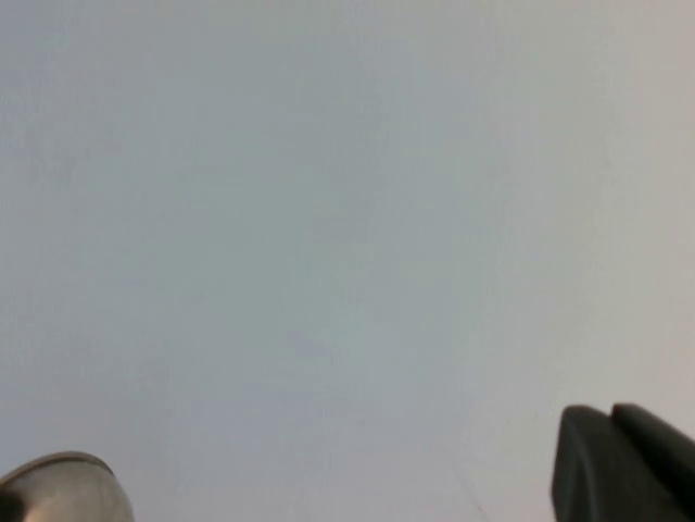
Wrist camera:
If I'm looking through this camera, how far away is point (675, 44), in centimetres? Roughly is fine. About 46 centimetres
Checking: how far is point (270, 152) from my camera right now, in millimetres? About 466 millimetres
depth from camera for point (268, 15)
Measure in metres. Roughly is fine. About 0.44 metres
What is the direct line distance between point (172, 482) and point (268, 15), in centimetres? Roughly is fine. About 35 centimetres
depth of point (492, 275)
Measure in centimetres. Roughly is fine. About 50 centimetres
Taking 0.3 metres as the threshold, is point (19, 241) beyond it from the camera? Yes
